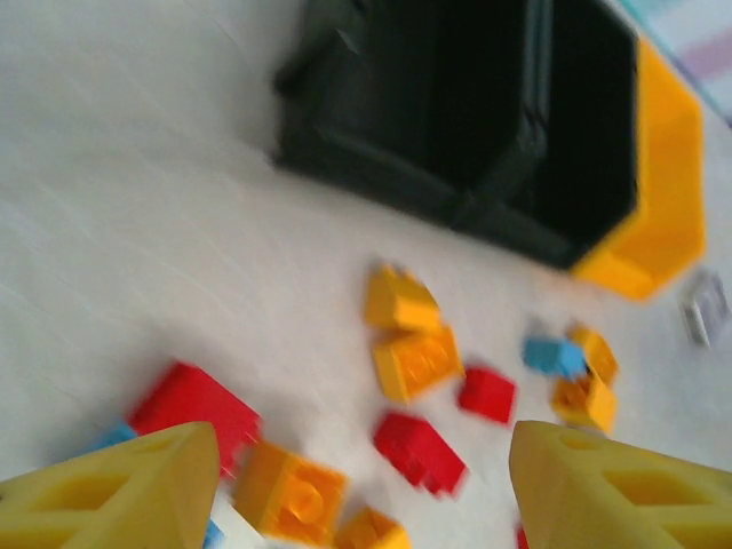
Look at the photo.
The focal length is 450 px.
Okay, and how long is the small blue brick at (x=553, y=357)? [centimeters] 4
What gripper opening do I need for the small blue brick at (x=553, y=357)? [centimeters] 3
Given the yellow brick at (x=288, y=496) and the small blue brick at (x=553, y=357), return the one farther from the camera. small blue brick
